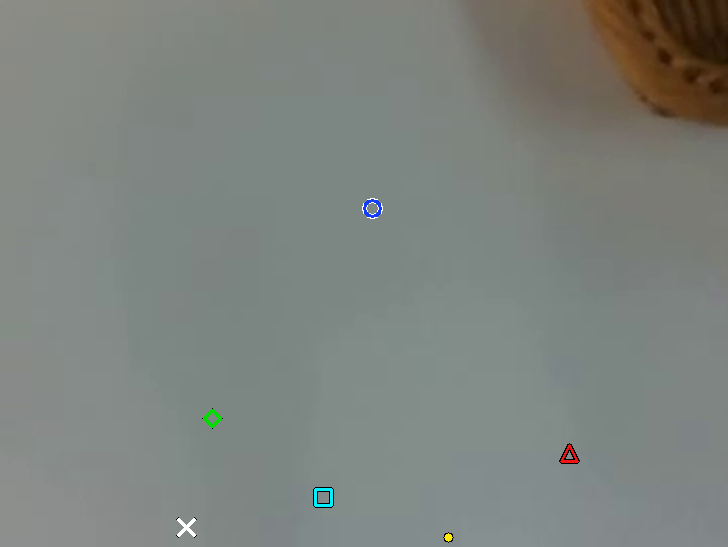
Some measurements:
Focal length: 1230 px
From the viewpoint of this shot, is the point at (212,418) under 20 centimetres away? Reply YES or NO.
NO
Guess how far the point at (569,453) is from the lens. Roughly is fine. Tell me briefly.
Estimated at 36 centimetres.
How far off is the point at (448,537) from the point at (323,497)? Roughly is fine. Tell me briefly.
Around 4 centimetres.
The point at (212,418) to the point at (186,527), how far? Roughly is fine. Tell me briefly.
That's roughly 3 centimetres.
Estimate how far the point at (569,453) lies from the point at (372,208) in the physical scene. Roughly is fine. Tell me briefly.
Straight line: 9 centimetres.
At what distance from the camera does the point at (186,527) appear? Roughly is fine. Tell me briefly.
About 34 centimetres.
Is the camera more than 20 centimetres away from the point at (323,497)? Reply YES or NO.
YES
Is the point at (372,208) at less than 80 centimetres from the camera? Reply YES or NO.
YES
